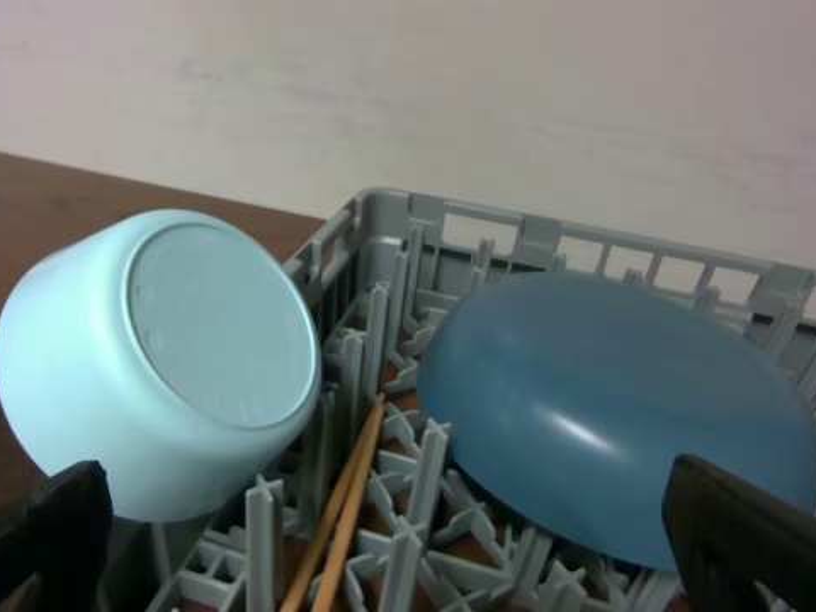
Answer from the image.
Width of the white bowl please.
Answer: Something like 11.0 cm.
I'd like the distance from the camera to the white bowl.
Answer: The white bowl sits about 16.9 cm away.
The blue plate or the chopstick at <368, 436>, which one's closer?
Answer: The blue plate is nearer the lens.
